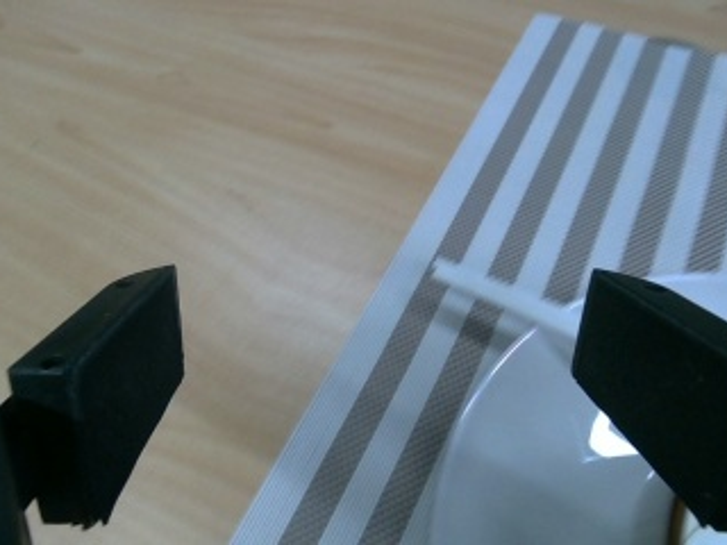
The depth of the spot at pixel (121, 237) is 8.8 inches.
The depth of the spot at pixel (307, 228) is 8.7 inches.
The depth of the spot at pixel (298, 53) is 11.2 inches.
